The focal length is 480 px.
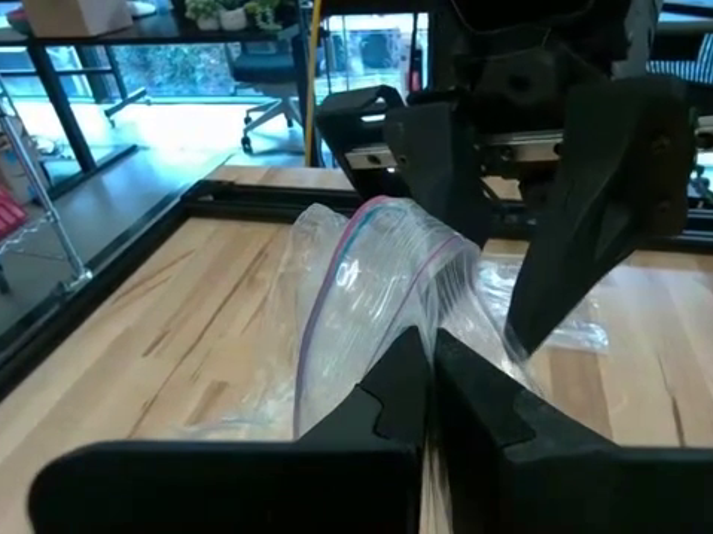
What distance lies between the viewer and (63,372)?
18.88 inches

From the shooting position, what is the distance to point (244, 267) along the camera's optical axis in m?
0.605

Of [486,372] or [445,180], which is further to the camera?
[445,180]

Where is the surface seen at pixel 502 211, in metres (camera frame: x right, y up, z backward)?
(0.186, 0.070, -0.609)

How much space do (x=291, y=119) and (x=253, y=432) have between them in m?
2.825

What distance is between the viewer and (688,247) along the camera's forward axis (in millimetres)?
557

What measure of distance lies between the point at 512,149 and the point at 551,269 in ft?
0.216

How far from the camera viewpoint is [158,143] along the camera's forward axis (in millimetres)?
3224

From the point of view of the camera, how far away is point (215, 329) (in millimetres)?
515

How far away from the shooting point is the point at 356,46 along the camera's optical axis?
9.800ft

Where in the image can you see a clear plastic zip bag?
(371, 281)

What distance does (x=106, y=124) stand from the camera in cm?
355.1

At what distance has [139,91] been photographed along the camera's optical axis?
364.3cm

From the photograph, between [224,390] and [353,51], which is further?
[353,51]

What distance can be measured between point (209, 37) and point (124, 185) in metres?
1.261

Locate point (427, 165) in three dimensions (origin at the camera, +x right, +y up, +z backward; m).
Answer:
(0.025, 0.035, -0.166)

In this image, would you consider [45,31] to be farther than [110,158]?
No

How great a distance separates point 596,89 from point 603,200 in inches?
1.22
